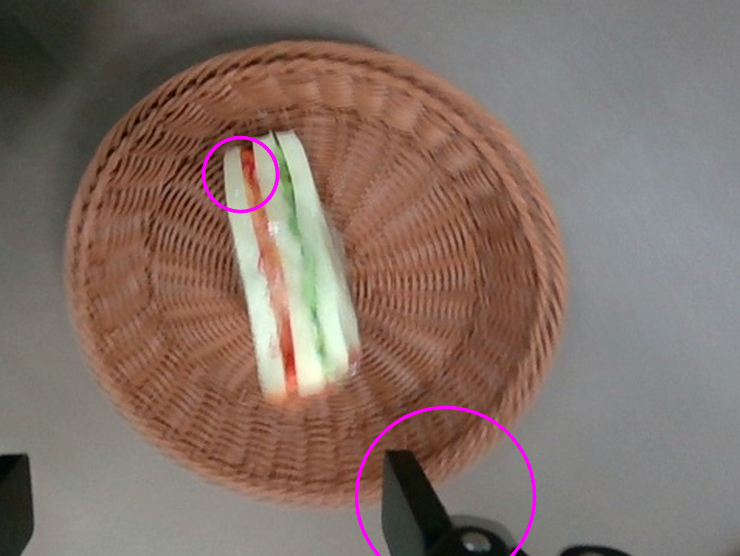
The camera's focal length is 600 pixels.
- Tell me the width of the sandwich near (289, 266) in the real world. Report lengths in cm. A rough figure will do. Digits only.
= 5
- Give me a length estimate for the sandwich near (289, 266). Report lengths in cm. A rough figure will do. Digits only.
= 15
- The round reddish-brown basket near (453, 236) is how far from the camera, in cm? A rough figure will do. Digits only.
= 37
